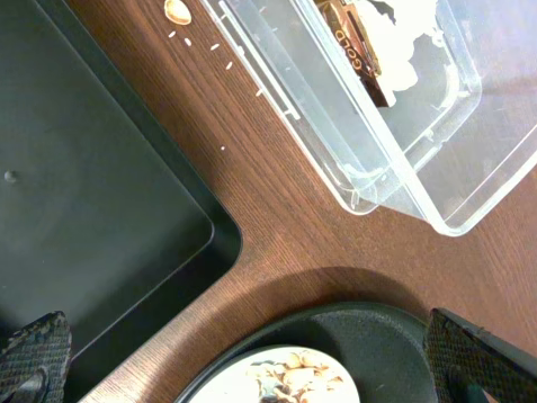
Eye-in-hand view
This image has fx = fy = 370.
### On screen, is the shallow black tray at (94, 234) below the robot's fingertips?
No.

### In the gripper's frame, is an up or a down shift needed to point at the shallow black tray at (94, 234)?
The gripper should go down.

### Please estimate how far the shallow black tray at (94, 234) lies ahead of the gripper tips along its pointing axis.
About 151 mm along the axis.

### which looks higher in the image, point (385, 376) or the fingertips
In the image, the fingertips appear higher than point (385, 376).

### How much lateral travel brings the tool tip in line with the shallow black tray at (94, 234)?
111 mm to the left, roughly.

